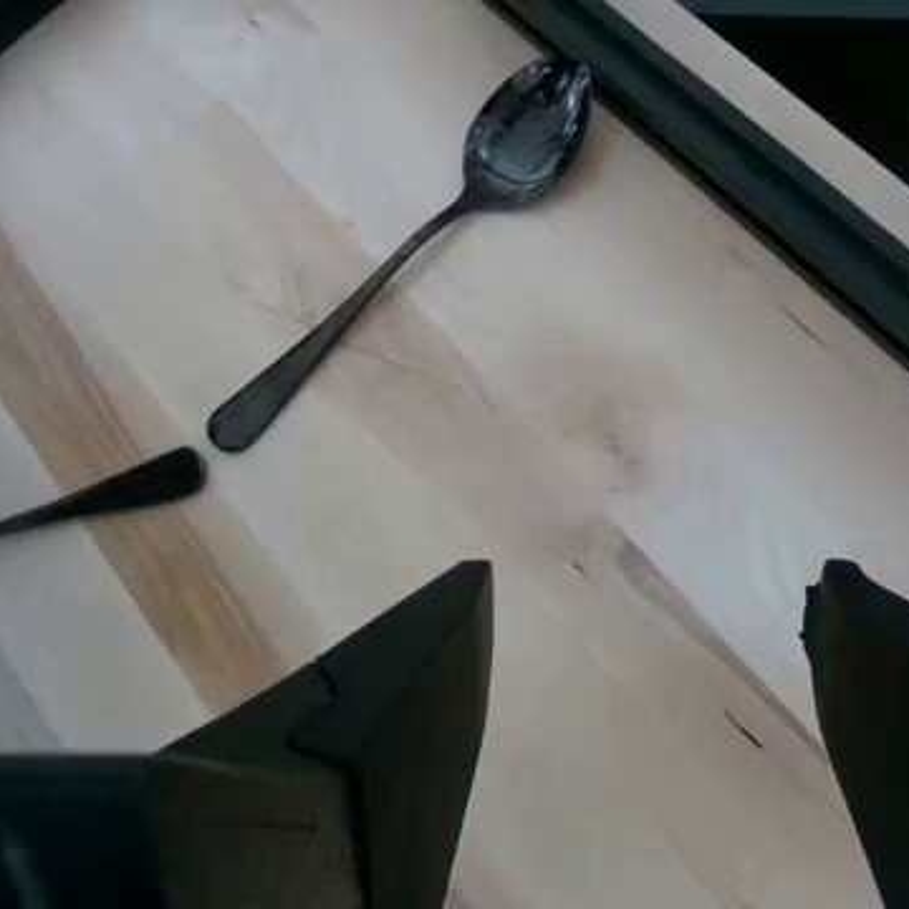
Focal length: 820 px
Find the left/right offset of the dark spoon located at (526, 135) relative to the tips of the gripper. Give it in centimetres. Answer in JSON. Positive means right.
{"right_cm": -3}
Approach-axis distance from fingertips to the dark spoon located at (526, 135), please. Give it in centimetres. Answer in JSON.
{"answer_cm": 18}
